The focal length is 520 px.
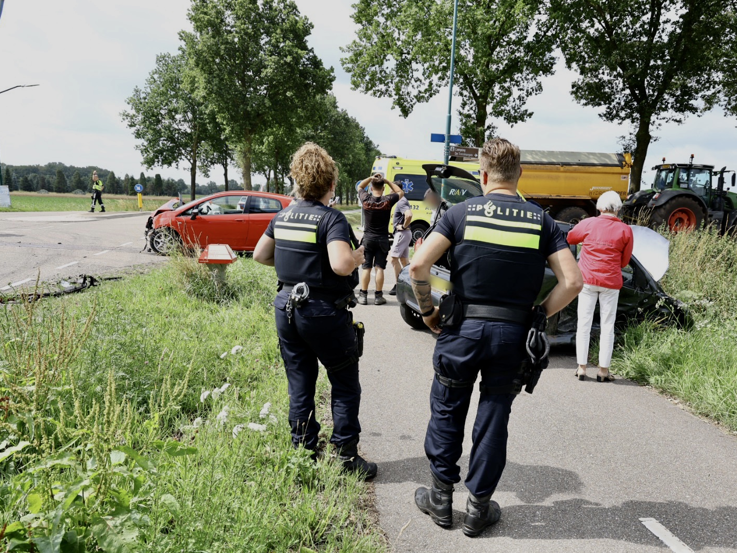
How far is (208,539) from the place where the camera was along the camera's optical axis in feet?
7.25

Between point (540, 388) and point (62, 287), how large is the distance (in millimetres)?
5166

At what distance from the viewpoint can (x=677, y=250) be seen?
9.03 m

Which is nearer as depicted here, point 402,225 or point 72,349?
point 72,349

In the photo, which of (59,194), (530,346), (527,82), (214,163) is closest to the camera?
(530,346)

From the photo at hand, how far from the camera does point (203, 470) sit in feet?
8.75

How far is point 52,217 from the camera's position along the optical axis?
23.1 m

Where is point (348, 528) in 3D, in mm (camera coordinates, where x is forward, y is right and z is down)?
(2676, -103, 1291)

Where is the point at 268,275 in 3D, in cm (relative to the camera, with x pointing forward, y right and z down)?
(959, -182, -1)

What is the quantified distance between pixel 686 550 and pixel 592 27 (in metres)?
24.5

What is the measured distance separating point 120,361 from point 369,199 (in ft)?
14.7

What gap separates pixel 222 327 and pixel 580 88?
877 inches

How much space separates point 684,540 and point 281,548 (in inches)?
85.7

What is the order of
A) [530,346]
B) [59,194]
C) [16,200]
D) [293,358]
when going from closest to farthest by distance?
[530,346] → [293,358] → [16,200] → [59,194]

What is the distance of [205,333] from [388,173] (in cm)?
1086

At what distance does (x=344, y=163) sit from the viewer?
53.3 m

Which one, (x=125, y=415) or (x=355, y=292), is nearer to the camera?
(x=125, y=415)

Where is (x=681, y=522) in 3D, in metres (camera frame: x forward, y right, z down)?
(2.97, 1.83, 1.43)

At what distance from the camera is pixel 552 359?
606 cm

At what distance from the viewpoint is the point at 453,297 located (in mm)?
2725

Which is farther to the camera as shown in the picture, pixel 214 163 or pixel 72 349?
pixel 214 163

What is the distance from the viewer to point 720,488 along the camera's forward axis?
3359mm

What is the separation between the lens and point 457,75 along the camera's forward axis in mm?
23569
